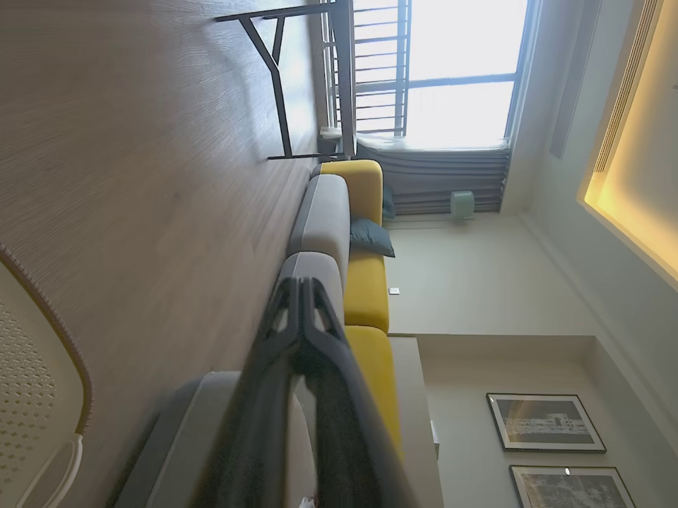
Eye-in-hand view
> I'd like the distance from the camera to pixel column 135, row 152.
72 centimeters
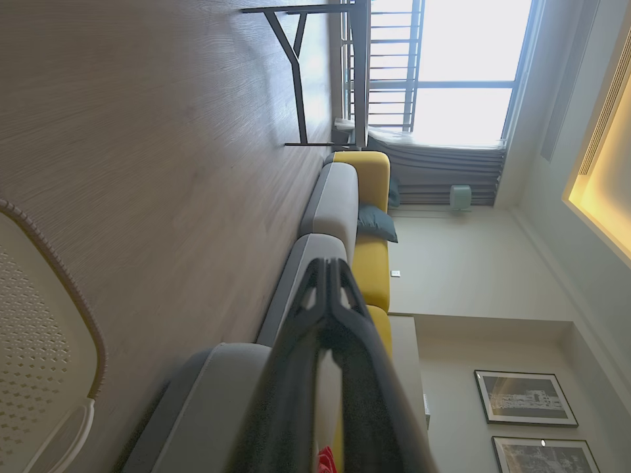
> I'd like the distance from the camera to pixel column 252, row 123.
131 centimeters
